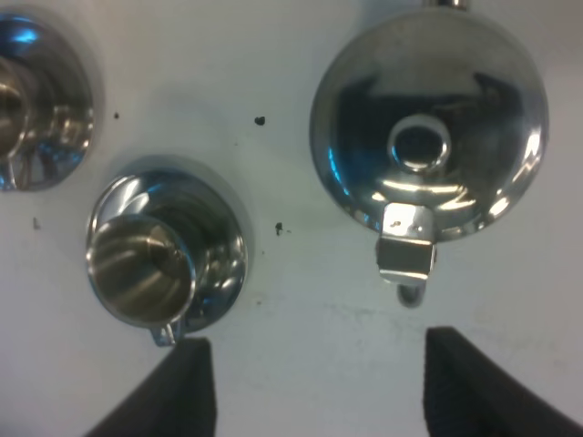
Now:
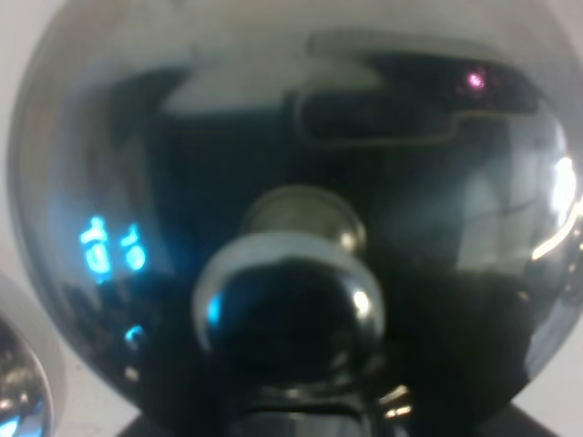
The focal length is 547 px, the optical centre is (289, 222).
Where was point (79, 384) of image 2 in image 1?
[261, 266]
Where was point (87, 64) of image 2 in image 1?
[305, 68]
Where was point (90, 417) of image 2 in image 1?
[263, 290]
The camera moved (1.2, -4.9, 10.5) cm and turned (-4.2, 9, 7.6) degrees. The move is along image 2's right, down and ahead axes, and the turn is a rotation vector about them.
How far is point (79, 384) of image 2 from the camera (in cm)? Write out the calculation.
Match in image 1: (261, 266)
Lens distortion: small
Corrected for the turn = (261, 266) rotated by (4.2, -9, -7.6) degrees = (177, 235)
Parallax in y = 235 - 384 = -149 px
Pixels from centre = 235 - 222 = 13 px
Depth = (focal length × move down - pixels from centre × move ahead) / parallax = (547 × (-4.9) - 13 × 10.5) / (-149) = (-2680.3 - 136.5) / (-149) = -2816.8 / (-149) = 18.9 cm
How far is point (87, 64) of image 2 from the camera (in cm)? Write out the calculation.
Match in image 1: (305, 68)
Lens distortion: small
Corrected for the turn = (305, 68) rotated by (4.2, -9, -7.6) degrees = (194, 27)
Parallax in x = 194 - 87 = 107 px
Pixels from centre = 194 - 289 = -95 px
Depth = (focal length × move right - pixels from centre × move ahead) / parallax = (547 × 1.2 - (-95) × 10.5) / 107 = (656.4 - (-997.5)) / 107 = 1653.9 / 107 = 15.5 cm
